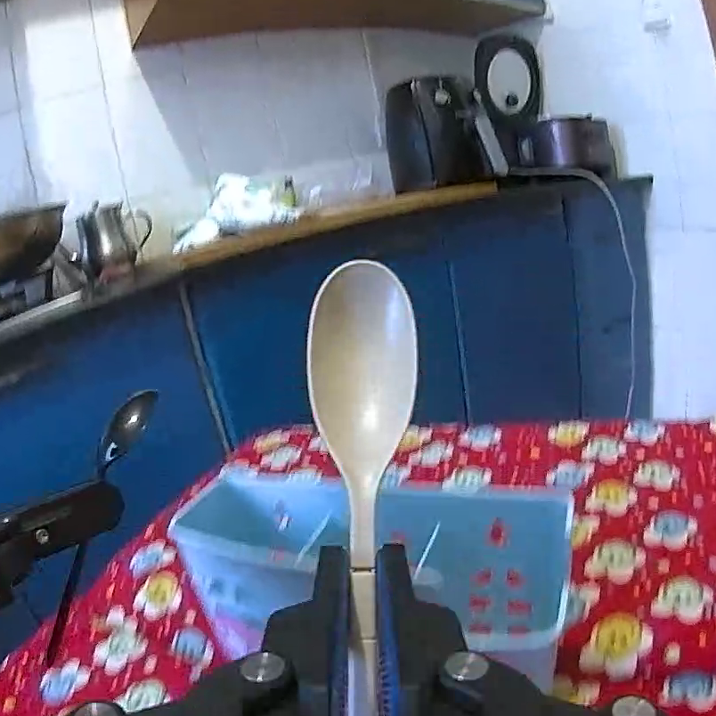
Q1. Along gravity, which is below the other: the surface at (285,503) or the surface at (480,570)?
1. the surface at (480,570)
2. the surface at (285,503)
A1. 1.

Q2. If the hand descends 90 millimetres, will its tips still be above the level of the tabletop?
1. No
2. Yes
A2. 2.

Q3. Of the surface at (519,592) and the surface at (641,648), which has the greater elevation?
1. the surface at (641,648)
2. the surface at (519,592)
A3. 2.

